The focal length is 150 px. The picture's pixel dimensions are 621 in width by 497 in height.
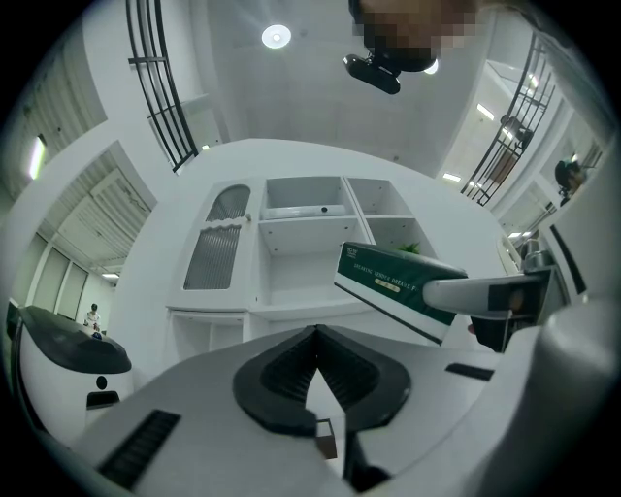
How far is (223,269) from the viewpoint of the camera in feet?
1.347

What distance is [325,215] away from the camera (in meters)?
0.550

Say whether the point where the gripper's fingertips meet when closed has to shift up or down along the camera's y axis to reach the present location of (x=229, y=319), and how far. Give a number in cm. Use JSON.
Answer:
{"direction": "down", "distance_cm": 15.6}

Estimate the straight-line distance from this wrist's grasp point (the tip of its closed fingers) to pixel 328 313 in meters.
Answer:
0.409

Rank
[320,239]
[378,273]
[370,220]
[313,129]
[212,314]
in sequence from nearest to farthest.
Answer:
[378,273] < [212,314] < [370,220] < [320,239] < [313,129]

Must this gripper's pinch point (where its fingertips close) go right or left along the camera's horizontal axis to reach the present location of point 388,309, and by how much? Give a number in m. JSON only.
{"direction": "right", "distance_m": 0.077}

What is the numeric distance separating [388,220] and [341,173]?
84.1cm

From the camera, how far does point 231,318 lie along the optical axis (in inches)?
14.41

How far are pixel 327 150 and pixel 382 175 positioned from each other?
734mm

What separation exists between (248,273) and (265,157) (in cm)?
148.4

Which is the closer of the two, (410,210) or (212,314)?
(212,314)

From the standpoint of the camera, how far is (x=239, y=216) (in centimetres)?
52.0

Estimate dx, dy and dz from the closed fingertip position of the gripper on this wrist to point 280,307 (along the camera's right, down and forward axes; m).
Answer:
(-0.094, 0.096, 0.258)

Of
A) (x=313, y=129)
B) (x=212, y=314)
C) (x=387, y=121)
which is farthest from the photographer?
(x=313, y=129)

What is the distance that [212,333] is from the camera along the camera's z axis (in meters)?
0.491

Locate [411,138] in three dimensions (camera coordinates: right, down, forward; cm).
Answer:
(214.8, -246.0, 236.5)

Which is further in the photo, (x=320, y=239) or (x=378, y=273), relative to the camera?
(x=320, y=239)

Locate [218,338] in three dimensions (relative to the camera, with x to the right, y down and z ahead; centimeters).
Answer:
(-39.0, 36.2, 49.0)

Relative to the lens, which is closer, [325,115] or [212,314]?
[212,314]

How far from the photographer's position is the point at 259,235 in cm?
53.0

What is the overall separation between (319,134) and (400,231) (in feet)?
12.021

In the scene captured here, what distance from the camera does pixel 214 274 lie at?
0.401m

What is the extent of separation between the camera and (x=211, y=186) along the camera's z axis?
1.078 metres

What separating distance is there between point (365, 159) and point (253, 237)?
1583mm

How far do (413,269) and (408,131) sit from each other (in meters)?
3.857

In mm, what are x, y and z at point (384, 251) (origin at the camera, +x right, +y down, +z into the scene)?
(87, 1, 168)

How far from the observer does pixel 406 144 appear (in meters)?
2.522
